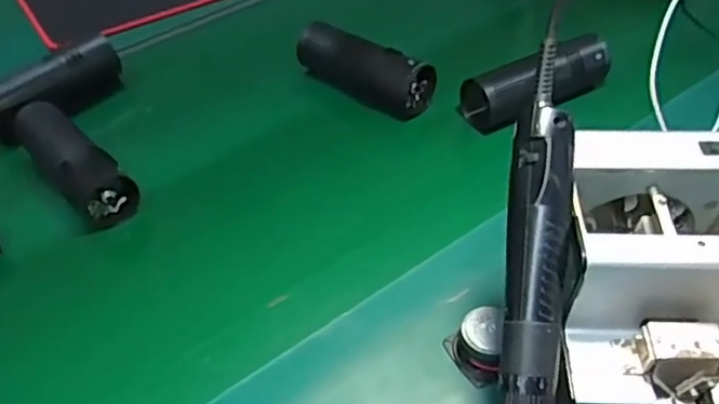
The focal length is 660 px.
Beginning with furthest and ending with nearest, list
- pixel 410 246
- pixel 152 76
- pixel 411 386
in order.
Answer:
1. pixel 152 76
2. pixel 410 246
3. pixel 411 386

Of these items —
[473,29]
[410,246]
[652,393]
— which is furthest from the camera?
[473,29]

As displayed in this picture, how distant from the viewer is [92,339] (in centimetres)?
69.1

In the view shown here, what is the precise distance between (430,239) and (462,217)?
0.120 ft

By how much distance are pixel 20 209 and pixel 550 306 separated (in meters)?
0.540

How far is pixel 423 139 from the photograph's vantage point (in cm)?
72.7

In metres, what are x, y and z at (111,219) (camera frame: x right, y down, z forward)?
(-0.242, 0.020, 0.641)

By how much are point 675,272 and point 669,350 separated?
0.156 feet

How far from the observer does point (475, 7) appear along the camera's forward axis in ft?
3.112

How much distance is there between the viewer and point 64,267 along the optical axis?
68.0 cm

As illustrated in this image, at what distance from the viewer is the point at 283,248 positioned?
679 millimetres

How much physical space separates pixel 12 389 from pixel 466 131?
1.849ft

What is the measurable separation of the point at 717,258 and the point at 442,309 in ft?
0.698

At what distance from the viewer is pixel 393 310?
1.783 ft

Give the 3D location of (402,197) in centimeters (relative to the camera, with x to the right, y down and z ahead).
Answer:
(4.4, -0.2, 68.0)

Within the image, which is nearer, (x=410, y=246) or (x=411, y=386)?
(x=411, y=386)

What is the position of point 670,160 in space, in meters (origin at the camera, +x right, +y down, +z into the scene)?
(0.216, -0.026, 0.469)

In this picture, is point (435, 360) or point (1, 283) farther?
point (1, 283)

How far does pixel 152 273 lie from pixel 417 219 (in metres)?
0.283

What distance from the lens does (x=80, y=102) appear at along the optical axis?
31.07 inches

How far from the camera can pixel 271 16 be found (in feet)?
3.009

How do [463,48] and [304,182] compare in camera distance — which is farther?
[463,48]

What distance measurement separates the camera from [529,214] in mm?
408
